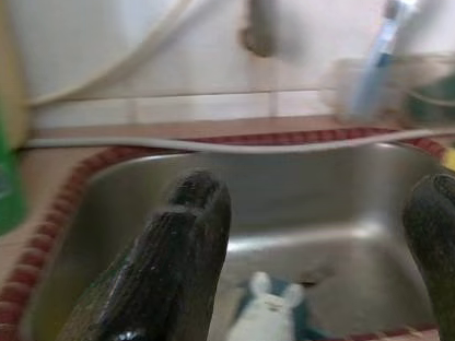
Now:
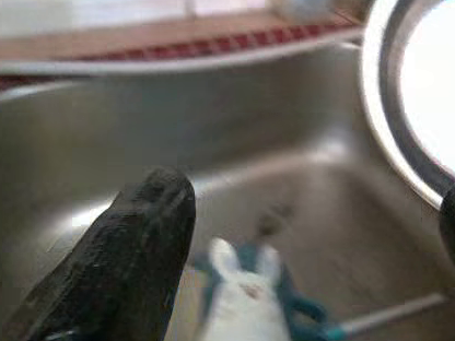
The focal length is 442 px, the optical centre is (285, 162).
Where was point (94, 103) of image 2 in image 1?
[196, 169]
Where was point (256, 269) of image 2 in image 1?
[281, 294]
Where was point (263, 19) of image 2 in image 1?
[324, 122]
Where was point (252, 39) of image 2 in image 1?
[313, 136]
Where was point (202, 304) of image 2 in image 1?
[236, 309]
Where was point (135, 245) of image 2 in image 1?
on the gripper
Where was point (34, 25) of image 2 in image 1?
[169, 117]
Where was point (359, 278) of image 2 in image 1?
[373, 330]
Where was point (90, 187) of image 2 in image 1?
hidden
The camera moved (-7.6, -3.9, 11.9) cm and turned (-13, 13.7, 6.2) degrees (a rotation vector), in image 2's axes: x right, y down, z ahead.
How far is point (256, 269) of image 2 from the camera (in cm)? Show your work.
In image 1: (281, 294)
Lens distortion: small
Corrected for the turn = (281, 294) rotated by (13, -13.7, -6.2) degrees = (184, 197)
Parallax in x = 184 - 256 = -72 px
Pixels from centre = 184 - 285 = -101 px
Depth = (focal length × move right - pixels from centre × move ahead) / parallax = (442 × (-7.6) - (-101) × 11.9) / (-72) = (-3359.2 - (-1201.9)) / (-72) = -2157.3 / (-72) = 30.0 cm
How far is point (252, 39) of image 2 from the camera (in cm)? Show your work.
In image 1: (313, 136)
Lens distortion: small
Corrected for the turn = (313, 136) rotated by (13, -13.7, -6.2) degrees = (196, 34)
Parallax in x = 196 - 252 = -56 px
Pixels from centre = 196 - 285 = -89 px
Depth = (focal length × move right - pixels from centre × move ahead) / parallax = (442 × (-7.6) - (-89) × 11.9) / (-56) = (-3359.2 - (-1059.1)) / (-56) = -2300.1 / (-56) = 41.1 cm
